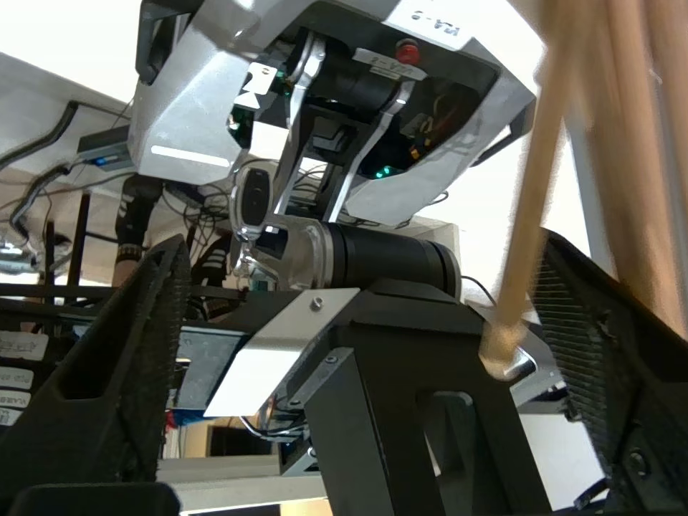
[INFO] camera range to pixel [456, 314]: 45.2 cm
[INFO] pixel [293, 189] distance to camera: 79.5 cm
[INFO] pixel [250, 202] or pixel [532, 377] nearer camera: pixel [250, 202]
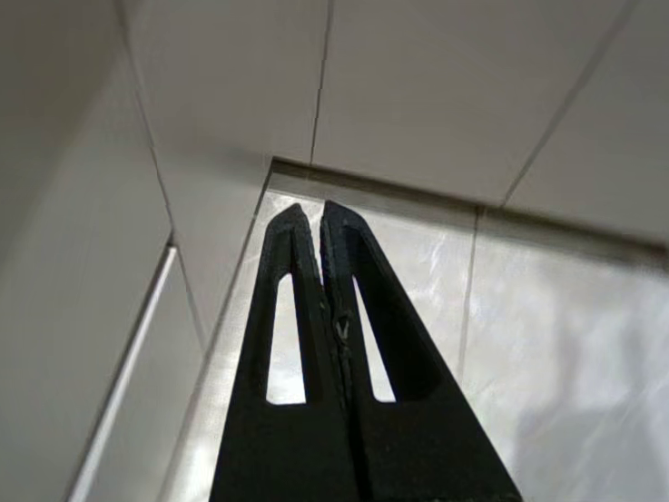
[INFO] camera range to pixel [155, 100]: 37.7 cm
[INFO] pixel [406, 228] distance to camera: 104.9 cm
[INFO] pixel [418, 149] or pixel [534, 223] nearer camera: pixel [418, 149]
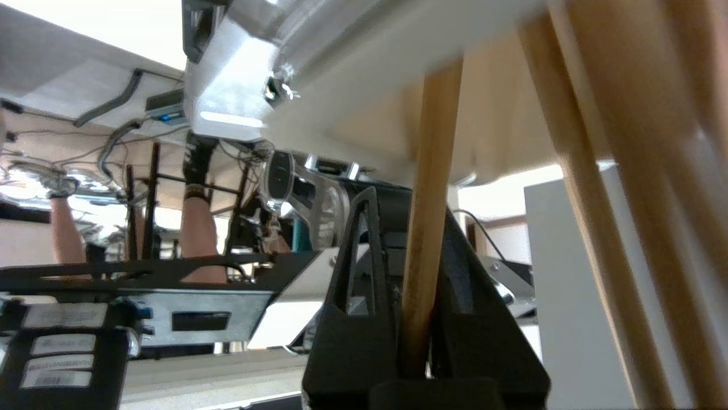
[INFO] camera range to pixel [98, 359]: 28.9 cm
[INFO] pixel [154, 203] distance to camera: 141.8 cm
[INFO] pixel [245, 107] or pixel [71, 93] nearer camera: pixel [245, 107]
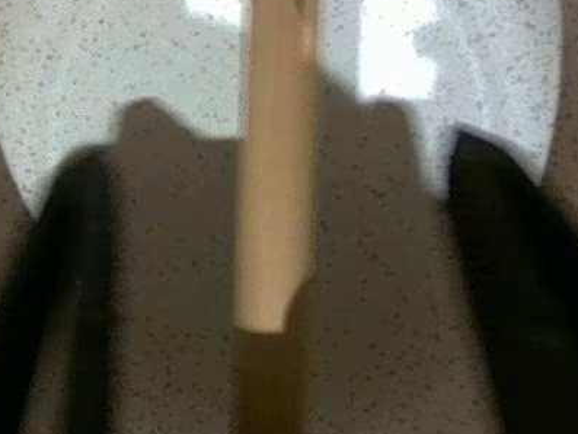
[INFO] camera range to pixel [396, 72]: 14.9 cm
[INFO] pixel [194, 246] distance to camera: 14.9 cm
